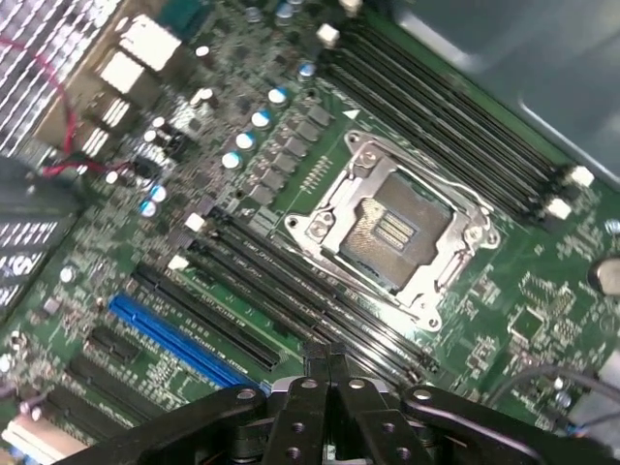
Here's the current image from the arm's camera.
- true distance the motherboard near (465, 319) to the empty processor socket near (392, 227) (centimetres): 6.6
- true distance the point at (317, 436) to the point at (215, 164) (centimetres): 16.0
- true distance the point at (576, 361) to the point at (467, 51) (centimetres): 18.5
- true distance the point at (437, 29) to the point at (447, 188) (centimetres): 8.3
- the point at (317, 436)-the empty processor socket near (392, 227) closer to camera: point at (317, 436)
